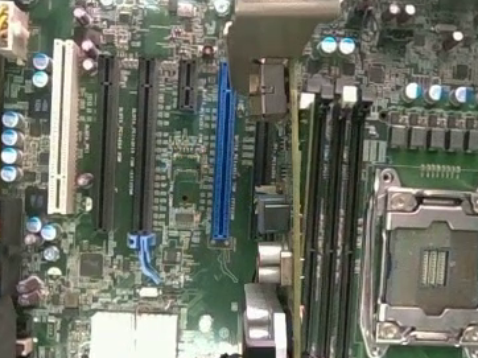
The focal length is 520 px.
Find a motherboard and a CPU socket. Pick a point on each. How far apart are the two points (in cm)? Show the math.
Motherboard: at (439, 95), depth ≈ 26.7 cm
CPU socket: at (433, 241), depth ≈ 27.7 cm
Offset in the image plane ≈ 7.5 cm
Depth offset = 27.7 − 26.7 = 1.0 cm
Straight-line distance = √(offset in the image plane² + depth offset²) = √(7.5² + 1.0²) = 7.6 cm
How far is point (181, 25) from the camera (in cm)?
26.8
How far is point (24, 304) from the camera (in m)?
0.263
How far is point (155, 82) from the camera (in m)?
0.266
